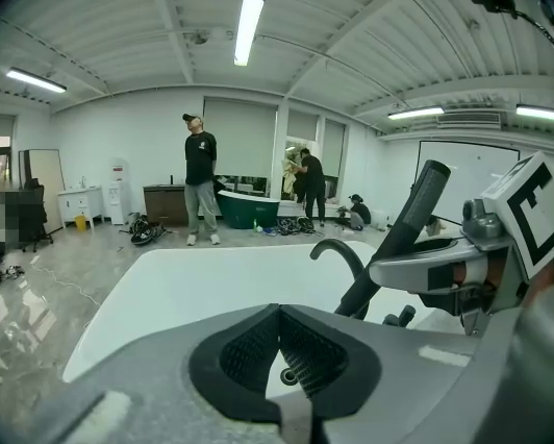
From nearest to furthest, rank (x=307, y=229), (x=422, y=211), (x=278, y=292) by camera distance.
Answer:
(x=422, y=211)
(x=278, y=292)
(x=307, y=229)

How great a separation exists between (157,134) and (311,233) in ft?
11.289

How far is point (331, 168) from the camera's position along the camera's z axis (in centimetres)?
365.6

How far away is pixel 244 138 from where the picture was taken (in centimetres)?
297.1

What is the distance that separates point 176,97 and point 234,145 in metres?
1.503

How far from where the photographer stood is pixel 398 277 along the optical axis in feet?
0.351

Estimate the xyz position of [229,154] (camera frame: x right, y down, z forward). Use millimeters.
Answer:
(-951, -1363, 2990)

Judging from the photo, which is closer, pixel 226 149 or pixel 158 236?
pixel 158 236

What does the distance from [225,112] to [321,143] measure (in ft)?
7.003

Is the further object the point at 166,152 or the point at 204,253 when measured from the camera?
the point at 166,152

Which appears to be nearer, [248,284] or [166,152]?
[248,284]

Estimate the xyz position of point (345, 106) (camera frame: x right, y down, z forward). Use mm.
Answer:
(1534, -2628, 2985)

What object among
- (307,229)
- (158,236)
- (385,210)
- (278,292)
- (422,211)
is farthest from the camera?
(385,210)

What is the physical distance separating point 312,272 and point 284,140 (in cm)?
307.9

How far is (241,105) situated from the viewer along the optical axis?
274.5 centimetres

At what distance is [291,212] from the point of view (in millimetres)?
3528

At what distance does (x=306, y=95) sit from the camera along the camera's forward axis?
271.0 centimetres

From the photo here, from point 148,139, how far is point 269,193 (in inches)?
105.63

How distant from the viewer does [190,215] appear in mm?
1977

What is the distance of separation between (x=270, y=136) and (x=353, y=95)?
1909mm

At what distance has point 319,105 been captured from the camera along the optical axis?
286.7cm

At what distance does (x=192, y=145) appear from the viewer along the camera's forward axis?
1.684 m

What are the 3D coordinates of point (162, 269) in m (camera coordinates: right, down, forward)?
(-0.519, 0.211, 0.606)
